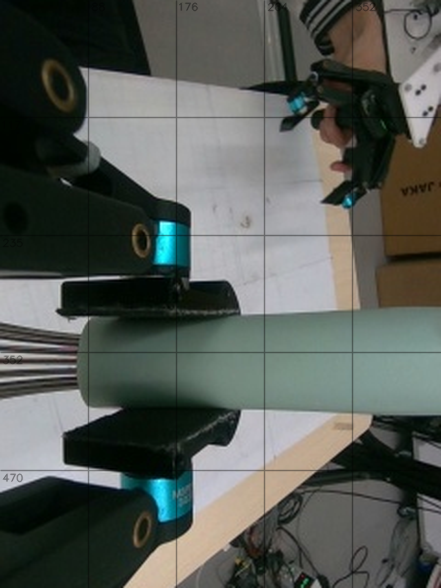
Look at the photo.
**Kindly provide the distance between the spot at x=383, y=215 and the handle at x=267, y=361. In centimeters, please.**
212.1

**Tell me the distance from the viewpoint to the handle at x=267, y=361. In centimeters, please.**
8.7

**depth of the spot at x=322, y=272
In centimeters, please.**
63.9

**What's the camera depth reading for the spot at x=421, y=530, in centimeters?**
213.1

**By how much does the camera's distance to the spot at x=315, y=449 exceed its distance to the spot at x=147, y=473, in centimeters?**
57.2

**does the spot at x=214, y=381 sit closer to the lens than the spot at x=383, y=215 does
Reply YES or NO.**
YES.

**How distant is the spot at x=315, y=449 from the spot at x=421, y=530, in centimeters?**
206.6

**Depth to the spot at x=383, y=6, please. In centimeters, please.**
186.3

